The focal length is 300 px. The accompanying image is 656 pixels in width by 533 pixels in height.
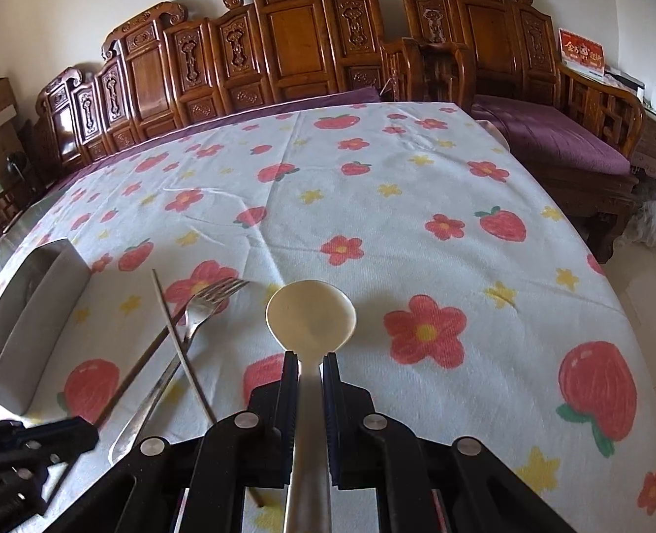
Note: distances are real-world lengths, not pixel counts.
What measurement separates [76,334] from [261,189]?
263mm

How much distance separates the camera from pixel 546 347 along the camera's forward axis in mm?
159

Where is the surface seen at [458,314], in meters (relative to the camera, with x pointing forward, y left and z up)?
(0.190, -0.088, -0.031)

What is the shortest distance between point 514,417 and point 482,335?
58 millimetres

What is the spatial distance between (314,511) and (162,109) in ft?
5.038

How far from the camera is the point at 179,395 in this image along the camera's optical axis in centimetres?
17.0

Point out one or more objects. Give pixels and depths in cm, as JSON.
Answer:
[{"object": "cream plastic spoon", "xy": [310, 323], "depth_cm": 17.5}]

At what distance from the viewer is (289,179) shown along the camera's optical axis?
0.349 m

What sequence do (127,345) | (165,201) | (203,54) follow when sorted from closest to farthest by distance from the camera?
(127,345), (165,201), (203,54)

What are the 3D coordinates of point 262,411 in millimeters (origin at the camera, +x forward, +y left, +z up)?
(83, 20, -44)

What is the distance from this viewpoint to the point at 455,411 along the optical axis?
0.145 metres

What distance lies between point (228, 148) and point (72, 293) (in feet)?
1.120

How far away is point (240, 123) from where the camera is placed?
1.896ft

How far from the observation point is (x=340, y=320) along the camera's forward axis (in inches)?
6.97

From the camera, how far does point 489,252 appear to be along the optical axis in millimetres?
226

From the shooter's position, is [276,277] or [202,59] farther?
[202,59]

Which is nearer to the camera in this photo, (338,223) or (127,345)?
(127,345)

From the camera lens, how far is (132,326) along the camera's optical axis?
0.219m
